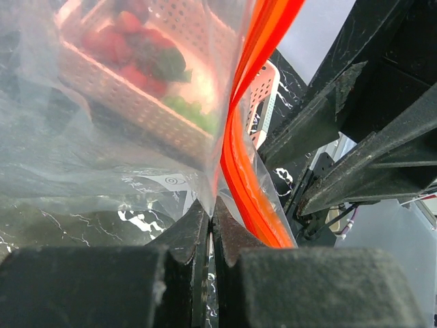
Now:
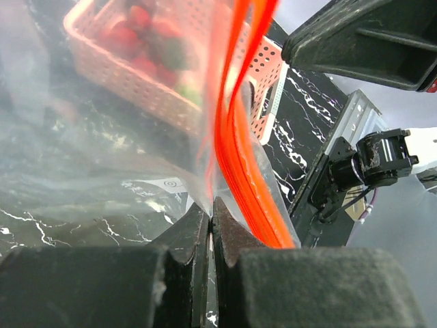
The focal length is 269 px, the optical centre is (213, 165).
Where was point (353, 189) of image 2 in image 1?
[336, 206]
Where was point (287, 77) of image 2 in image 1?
[277, 92]
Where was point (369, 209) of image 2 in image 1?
[349, 224]
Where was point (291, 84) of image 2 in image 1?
[279, 98]
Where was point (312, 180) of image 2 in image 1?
[297, 196]
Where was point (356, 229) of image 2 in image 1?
[338, 244]
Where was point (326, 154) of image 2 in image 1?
[311, 169]
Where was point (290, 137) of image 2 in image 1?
hidden
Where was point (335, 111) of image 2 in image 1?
hidden
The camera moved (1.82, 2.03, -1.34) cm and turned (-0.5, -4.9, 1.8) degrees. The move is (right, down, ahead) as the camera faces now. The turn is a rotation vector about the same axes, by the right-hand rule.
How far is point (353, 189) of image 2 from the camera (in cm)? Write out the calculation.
Match in image 1: (336, 206)
Lens distortion: small
Without the rotation = (336, 206) rotated by (0.5, 4.9, -1.8) degrees = (366, 201)
Disparity in x = 366 - 353 = 13 px
Pixels from centre = 366 - 213 = 153 px
Depth = (focal length × move right - pixels from centre × move ahead) / disparity = (269 × 1.82 - 153 × (-1.34)) / 13 = (489.58 - (-205.02)) / 13 = 694.6 / 13 = 53.4 cm
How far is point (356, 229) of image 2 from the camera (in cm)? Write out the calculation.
Match in image 1: (338, 244)
Lens distortion: small
Without the rotation = (338, 244) rotated by (0.5, 4.9, -1.8) degrees = (369, 240)
Disparity in x = 369 - 356 = 13 px
Pixels from centre = 369 - 213 = 156 px
Depth = (focal length × move right - pixels from centre × move ahead) / disparity = (269 × 1.82 - 156 × (-1.34)) / 13 = (489.58 - (-209.04)) / 13 = 698.62 / 13 = 53.7 cm
